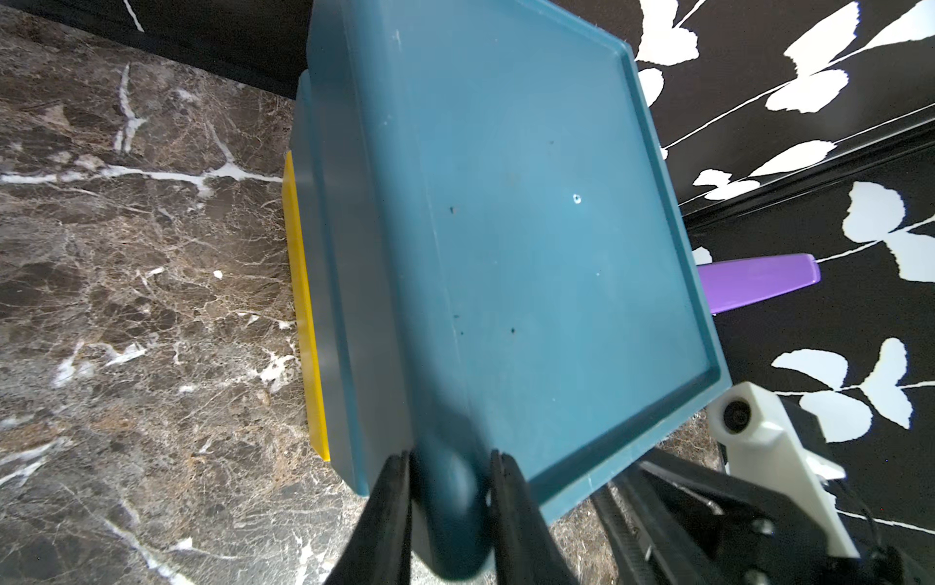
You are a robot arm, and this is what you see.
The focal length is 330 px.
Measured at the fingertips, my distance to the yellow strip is 17.3 centimetres.
